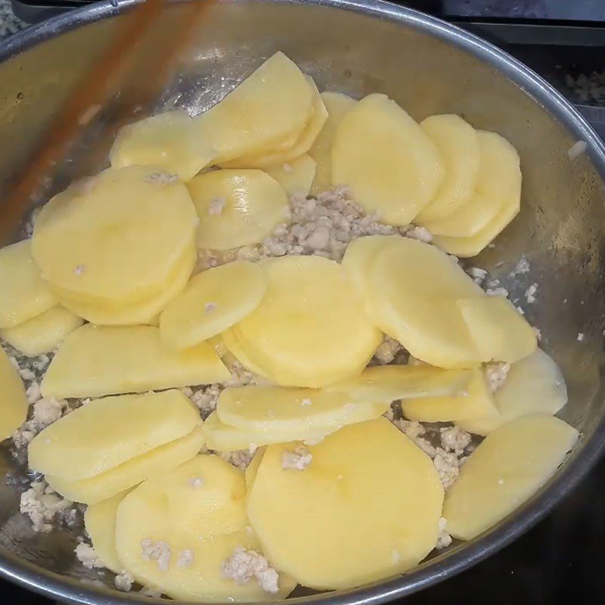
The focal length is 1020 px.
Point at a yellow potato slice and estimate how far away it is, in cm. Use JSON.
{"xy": [349, 507], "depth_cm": 33.3}
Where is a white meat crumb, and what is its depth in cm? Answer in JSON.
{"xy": [250, 569], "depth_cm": 33.2}
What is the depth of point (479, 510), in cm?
33.7
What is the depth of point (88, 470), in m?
0.33
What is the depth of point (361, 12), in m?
0.40
